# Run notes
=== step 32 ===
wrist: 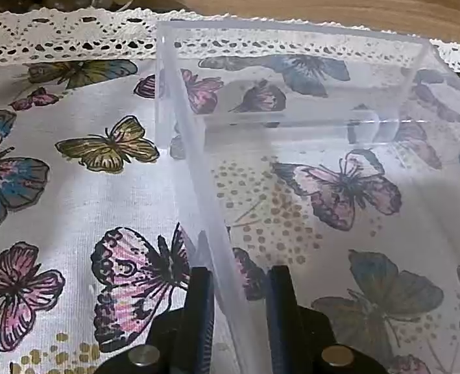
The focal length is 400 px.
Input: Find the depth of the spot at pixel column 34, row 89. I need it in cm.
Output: 22.6 cm
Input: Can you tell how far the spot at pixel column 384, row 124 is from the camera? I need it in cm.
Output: 25.4 cm
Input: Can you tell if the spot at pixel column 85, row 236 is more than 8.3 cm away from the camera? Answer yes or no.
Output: yes
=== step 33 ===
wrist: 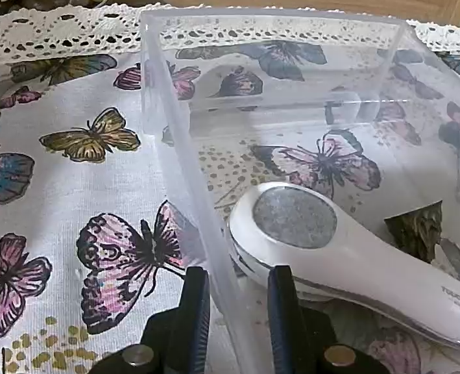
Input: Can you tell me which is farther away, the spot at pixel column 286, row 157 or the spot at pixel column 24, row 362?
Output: the spot at pixel column 286, row 157
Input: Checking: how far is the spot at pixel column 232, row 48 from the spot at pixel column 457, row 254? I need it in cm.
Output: 17.0 cm
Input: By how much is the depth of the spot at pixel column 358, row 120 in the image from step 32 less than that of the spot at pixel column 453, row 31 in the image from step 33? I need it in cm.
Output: 11.0 cm
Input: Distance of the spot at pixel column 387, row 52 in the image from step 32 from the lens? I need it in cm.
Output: 21.5 cm
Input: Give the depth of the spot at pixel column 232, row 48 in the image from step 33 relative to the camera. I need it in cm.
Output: 20.2 cm
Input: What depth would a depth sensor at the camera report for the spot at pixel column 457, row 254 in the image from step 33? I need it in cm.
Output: 19.9 cm
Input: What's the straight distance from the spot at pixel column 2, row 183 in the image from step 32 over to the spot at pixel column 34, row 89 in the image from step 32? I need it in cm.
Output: 7.3 cm
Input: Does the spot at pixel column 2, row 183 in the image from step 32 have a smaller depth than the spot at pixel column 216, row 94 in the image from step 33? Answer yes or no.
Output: yes
